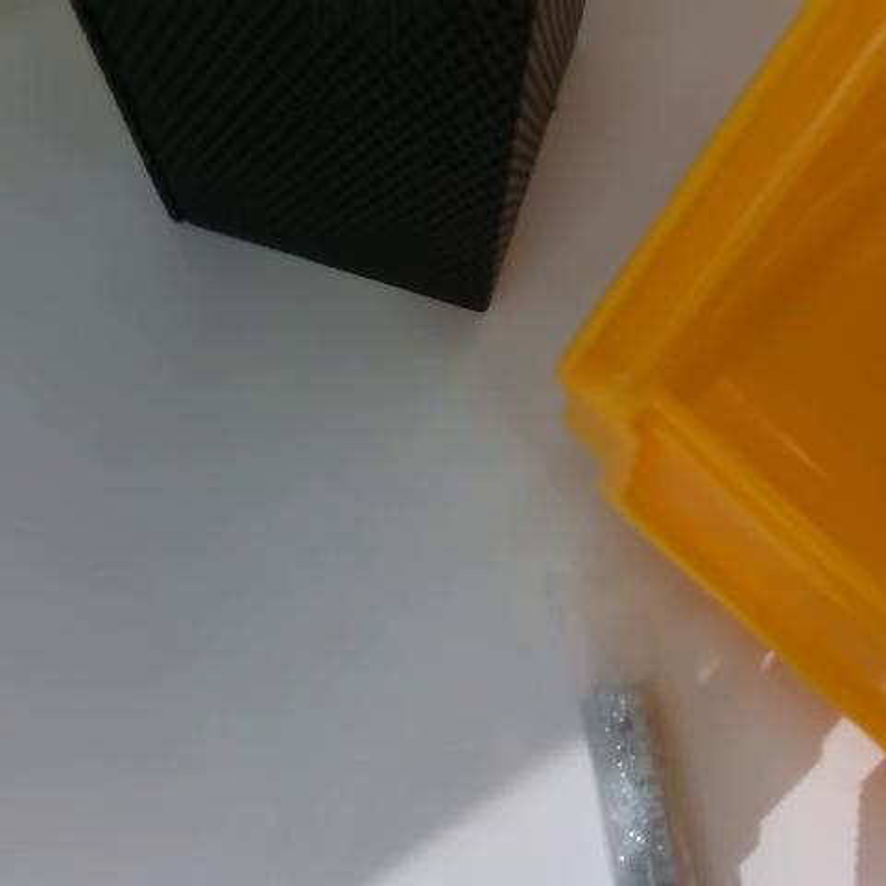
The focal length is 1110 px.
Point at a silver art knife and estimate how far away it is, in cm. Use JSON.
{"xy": [639, 787], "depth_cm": 20.4}
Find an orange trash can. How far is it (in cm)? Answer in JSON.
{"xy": [796, 423], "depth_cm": 22.8}
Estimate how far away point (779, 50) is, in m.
0.128
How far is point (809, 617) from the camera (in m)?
0.176
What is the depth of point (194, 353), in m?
0.232
